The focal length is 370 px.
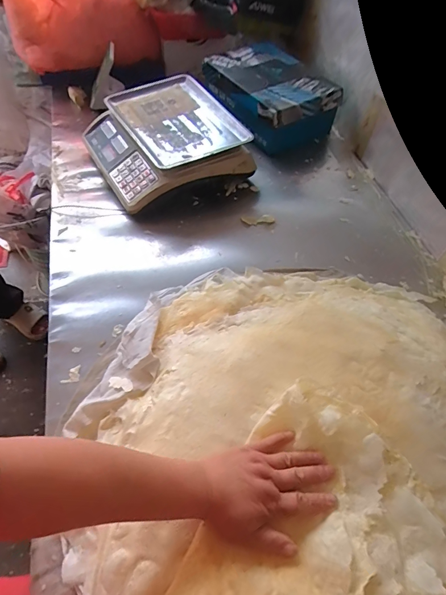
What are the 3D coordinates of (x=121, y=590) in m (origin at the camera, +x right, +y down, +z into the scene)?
(-0.111, 0.320, 0.400)

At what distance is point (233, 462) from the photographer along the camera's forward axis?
1.419 feet

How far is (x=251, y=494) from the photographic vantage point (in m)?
0.408

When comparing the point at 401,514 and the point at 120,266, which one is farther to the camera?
the point at 120,266

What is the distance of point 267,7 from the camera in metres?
1.153

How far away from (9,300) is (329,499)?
136.7 cm

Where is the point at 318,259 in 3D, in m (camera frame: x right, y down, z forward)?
(0.206, -0.082, 0.794)

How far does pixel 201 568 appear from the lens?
0.381 meters

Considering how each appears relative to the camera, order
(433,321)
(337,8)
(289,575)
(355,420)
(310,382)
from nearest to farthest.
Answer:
1. (289,575)
2. (355,420)
3. (310,382)
4. (433,321)
5. (337,8)

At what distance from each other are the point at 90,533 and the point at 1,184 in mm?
1190

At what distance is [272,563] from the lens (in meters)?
0.398

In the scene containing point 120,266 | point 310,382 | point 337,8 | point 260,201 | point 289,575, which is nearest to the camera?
point 289,575

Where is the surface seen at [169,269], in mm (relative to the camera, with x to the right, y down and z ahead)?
(-111, -59, 767)

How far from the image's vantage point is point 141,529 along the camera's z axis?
0.431 m

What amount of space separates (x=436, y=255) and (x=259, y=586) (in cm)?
71.7

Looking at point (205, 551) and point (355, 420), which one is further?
point (355, 420)

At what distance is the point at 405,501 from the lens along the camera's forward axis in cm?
43.1

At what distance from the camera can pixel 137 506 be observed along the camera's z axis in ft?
1.190

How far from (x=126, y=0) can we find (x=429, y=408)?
1.285 m

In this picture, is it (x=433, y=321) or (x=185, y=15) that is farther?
(x=185, y=15)

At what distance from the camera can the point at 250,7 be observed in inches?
44.57

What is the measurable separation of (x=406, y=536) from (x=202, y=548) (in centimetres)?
22.8

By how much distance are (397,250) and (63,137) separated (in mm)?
933
